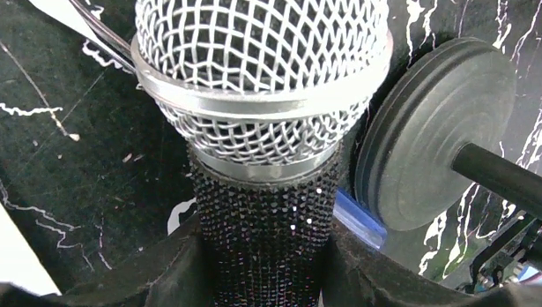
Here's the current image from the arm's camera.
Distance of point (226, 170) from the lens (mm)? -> 76 mm.
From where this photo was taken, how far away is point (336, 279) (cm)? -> 8.1 cm.
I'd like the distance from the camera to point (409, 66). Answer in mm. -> 184 mm.
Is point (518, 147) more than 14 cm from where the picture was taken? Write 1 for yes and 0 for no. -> 1
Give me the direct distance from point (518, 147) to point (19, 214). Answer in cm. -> 32.8 cm.
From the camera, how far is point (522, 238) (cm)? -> 38.2 cm.
